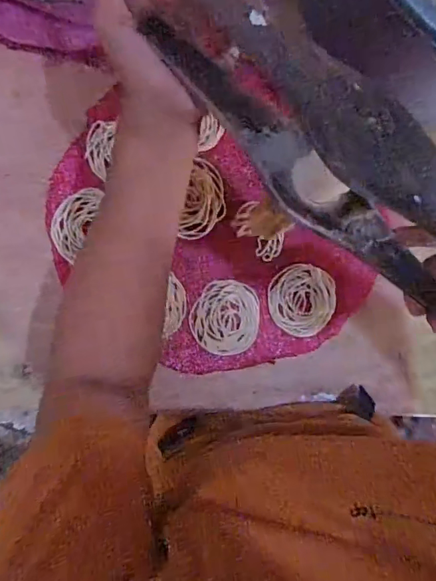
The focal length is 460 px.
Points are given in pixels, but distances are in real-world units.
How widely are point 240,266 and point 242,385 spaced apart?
125 millimetres

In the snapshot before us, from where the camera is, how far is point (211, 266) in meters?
0.48

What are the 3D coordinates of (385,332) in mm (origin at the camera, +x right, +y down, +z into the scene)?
(191, 48, 523)

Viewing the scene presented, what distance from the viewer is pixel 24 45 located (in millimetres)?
435

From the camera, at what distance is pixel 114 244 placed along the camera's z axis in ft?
1.19

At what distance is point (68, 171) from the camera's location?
1.451ft

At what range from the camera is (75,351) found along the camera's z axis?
361 mm

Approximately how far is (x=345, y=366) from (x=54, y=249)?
33.4 cm

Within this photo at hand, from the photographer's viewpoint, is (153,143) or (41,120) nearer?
(153,143)

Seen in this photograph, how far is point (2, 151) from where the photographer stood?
1.420 feet

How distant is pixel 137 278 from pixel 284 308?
0.613 ft

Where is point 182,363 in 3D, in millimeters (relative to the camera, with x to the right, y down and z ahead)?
(-36, 74, 464)

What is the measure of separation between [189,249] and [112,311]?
13.0cm

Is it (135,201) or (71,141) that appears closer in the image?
(135,201)

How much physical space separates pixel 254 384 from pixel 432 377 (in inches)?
8.54

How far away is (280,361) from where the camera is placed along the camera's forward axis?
49.1 cm

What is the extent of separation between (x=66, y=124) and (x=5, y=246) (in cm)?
13.2

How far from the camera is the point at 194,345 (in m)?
0.47

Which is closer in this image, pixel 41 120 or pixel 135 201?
pixel 135 201

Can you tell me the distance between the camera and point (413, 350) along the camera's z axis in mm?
529

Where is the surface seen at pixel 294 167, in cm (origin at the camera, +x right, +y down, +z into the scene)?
(5.5, -8.8, 32.5)
